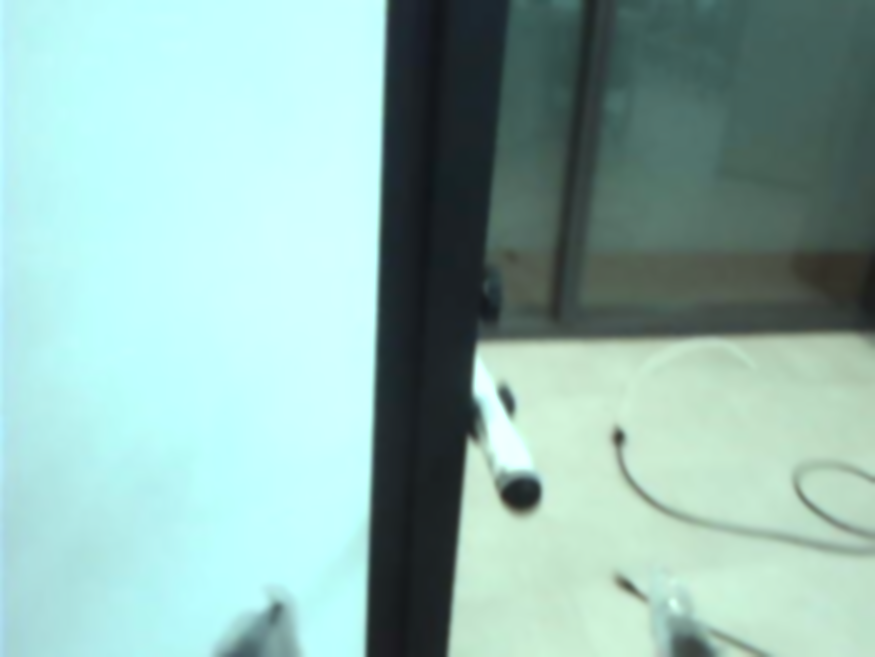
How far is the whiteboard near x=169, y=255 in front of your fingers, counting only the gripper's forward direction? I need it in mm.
approx. 165 millimetres

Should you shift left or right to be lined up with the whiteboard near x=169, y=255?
left

